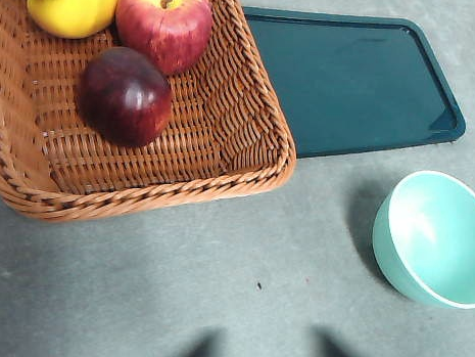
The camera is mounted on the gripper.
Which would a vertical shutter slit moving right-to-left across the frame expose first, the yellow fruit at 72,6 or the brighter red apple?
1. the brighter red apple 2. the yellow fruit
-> 1. the brighter red apple
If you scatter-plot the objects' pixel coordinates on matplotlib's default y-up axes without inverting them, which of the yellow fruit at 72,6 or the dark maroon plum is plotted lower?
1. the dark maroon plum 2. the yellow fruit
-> 2. the yellow fruit
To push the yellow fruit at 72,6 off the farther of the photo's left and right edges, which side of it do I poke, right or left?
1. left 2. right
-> 1. left
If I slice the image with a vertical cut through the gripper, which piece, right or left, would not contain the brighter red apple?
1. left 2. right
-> 2. right
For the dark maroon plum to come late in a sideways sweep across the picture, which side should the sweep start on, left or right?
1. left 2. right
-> 2. right
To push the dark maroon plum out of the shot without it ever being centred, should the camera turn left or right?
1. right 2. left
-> 1. right
